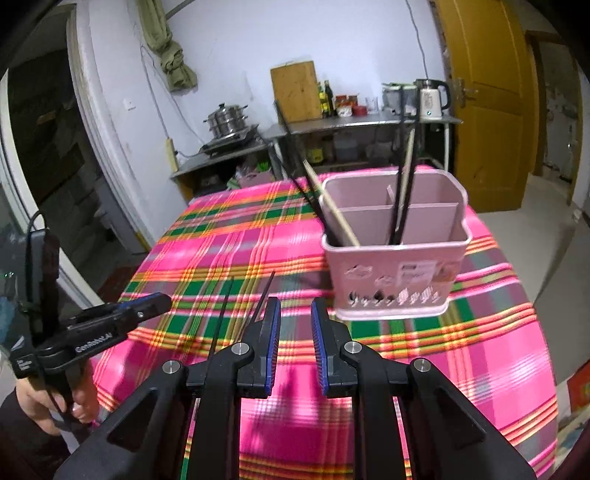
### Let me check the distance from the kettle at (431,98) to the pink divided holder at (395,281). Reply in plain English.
The vector from the kettle at (431,98) to the pink divided holder at (395,281) has a length of 1.219 m.

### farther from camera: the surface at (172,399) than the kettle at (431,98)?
No.

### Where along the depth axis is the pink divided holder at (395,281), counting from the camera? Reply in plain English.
From the lens, the pink divided holder at (395,281) is about 0.211 m away.

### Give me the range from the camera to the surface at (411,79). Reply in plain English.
In camera coordinates, the surface at (411,79) has a depth of 1.108 m.

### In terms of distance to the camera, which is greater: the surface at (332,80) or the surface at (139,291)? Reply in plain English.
Measured from the camera, the farther of the surface at (332,80) and the surface at (139,291) is the surface at (332,80).

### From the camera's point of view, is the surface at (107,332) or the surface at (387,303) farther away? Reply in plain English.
Of the surface at (387,303) and the surface at (107,332), the one farther from the camera is the surface at (387,303).

